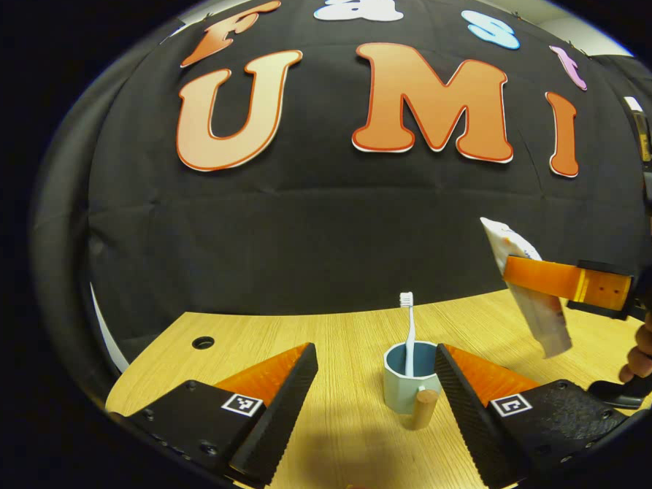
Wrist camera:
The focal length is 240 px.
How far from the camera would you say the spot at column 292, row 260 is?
513 mm
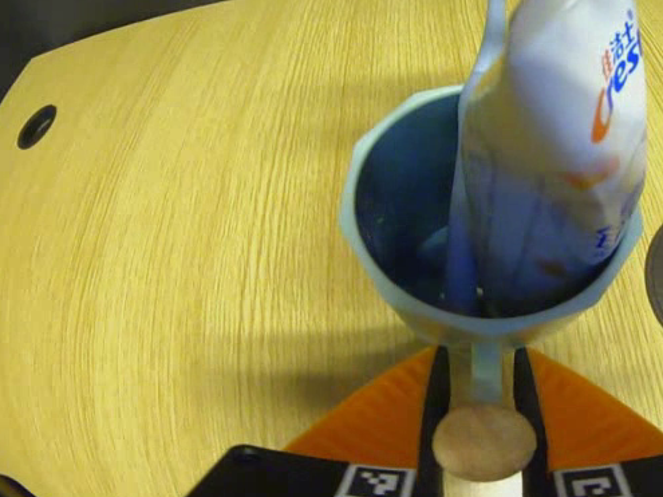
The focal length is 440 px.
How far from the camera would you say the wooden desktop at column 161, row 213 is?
270 mm
